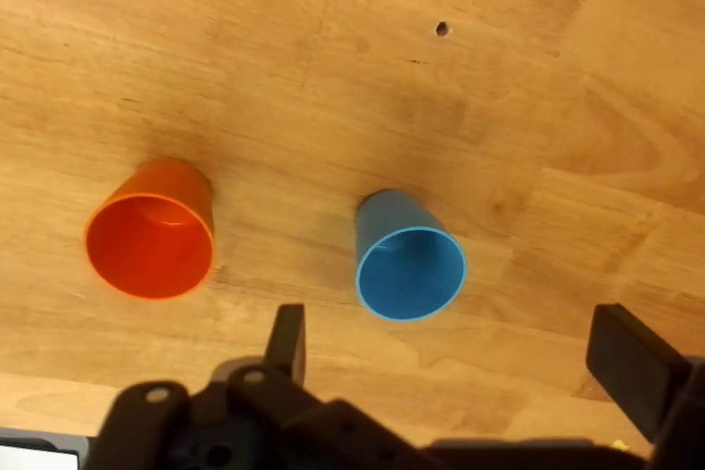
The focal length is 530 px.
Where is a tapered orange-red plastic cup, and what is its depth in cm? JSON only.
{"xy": [151, 228], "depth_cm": 40.6}
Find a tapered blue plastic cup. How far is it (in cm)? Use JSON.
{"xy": [410, 256], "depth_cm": 42.9}
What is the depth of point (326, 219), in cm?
42.7
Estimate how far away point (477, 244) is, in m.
0.457
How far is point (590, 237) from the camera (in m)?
0.468
